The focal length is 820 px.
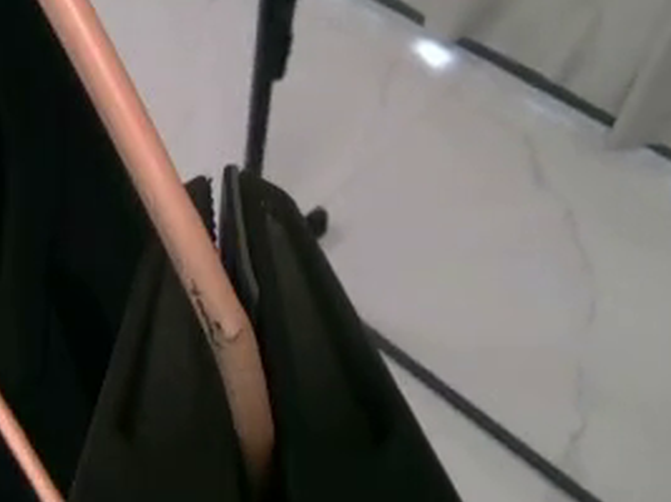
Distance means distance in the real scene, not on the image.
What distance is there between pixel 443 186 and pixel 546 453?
484 mm

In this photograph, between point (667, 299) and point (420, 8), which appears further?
point (420, 8)

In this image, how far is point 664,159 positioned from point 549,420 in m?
0.595

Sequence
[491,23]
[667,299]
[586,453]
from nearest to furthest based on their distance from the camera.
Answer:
1. [586,453]
2. [667,299]
3. [491,23]

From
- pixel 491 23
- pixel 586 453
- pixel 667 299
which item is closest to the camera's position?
pixel 586 453

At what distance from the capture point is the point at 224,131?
150.2 centimetres

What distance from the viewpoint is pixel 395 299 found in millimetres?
1356

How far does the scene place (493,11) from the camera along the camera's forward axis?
1656mm

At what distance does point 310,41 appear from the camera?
5.474 feet

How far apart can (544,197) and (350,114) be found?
0.369 meters

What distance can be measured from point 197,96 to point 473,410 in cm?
75.1

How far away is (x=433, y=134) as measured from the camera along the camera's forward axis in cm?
157.4

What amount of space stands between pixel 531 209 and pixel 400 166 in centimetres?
23.0

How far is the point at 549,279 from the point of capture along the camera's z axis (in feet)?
4.687

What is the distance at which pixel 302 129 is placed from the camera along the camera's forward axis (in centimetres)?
153.5

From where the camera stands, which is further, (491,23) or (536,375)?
(491,23)

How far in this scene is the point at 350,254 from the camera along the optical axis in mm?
1389

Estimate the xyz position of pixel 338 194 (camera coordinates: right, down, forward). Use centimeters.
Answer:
(-0.2, -10.0, 145.8)

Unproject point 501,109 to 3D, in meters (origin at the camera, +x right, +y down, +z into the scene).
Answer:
(0.301, -0.270, 1.636)

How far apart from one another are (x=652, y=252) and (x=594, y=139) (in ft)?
0.816

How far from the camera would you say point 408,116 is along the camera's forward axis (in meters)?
1.590

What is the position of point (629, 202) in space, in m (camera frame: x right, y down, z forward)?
(0.494, -0.087, 1.551)
